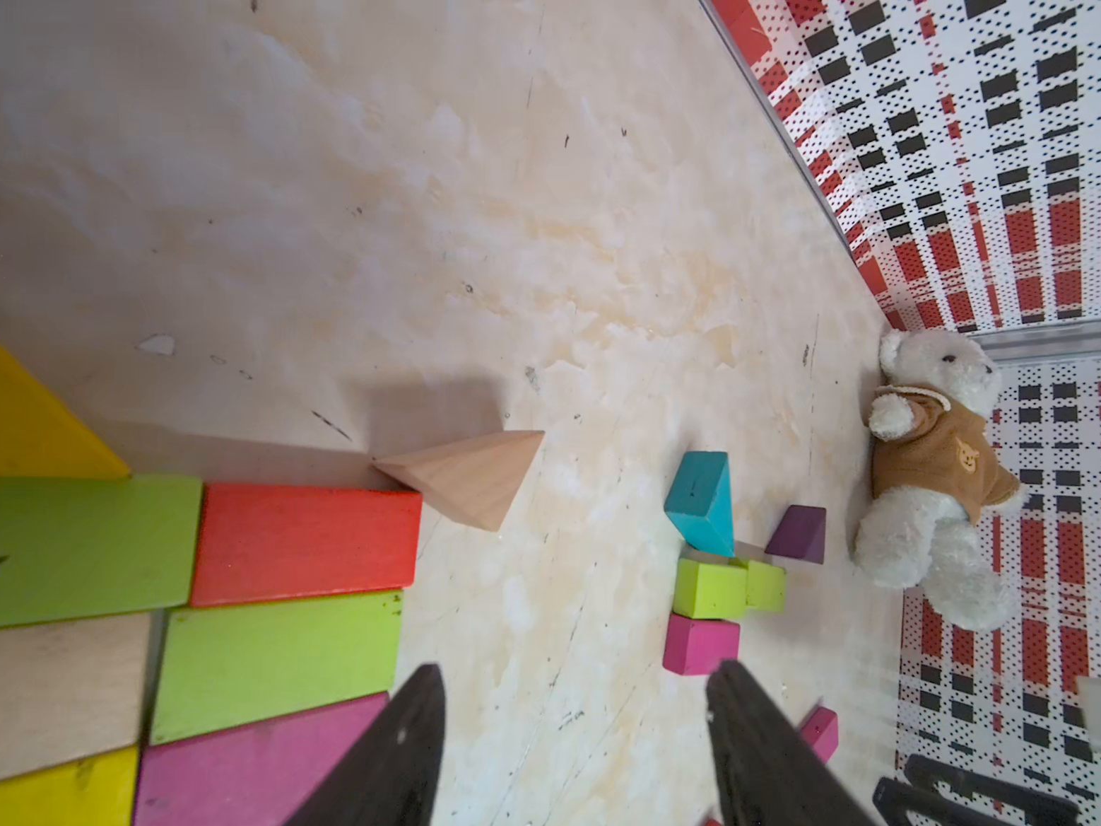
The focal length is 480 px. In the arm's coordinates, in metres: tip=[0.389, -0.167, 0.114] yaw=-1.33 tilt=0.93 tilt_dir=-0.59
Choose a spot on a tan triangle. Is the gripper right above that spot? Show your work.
Tan triangle: pixel (471, 477)
Going straight down, the gripper lands at: (392, 607)
Error right in the picture ≈ 0.018 m
Error up in the picture ≈ 0.040 m
Picture right, in the arm's axes = (cos(yaw), sin(yaw)) = (cos(-1.33), sin(-1.33)) = (0.238, -0.971)
Picture up, in the arm's axes = (-sin(yaw), cos(yaw)) = (0.971, 0.238)
Move = error right · picture right + error up · picture up = 0.018 · (0.238, -0.971) + 0.040 · (0.971, 0.238) = (0.043, -0.008) m
Target = tip + move = (0.389, -0.167) + (0.043, -0.008) = (0.432, -0.175) m
Length of the move = √(0.043² + (-0.008)²) = 0.044 m
Lined up (within 0.02 m)? 0.044 ≥ 0.02, so no
